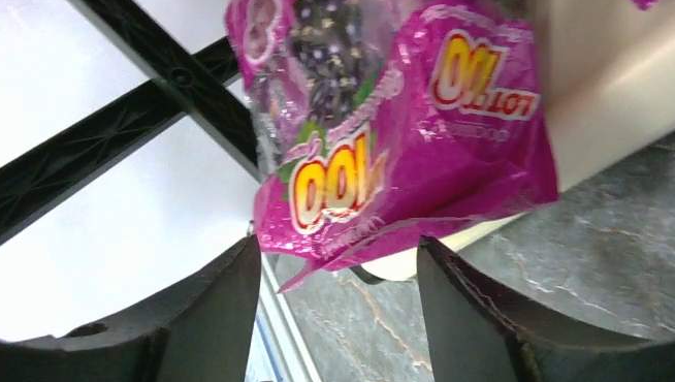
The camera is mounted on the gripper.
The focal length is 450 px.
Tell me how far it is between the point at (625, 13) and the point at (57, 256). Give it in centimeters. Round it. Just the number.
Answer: 48
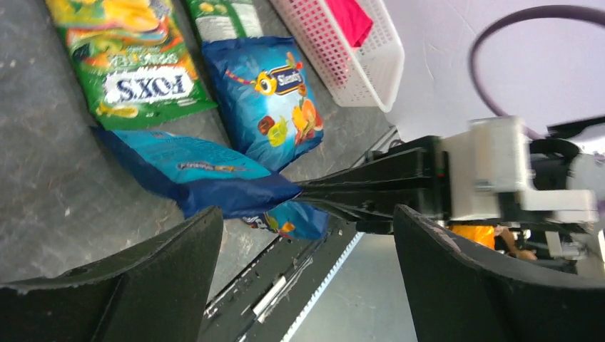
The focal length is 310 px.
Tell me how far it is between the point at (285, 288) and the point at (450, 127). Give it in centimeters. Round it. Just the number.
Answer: 62
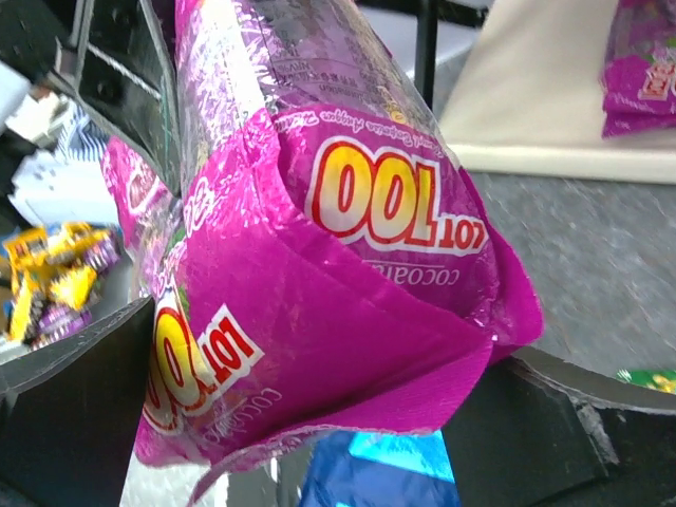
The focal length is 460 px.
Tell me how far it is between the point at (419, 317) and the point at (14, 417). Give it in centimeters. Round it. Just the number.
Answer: 7
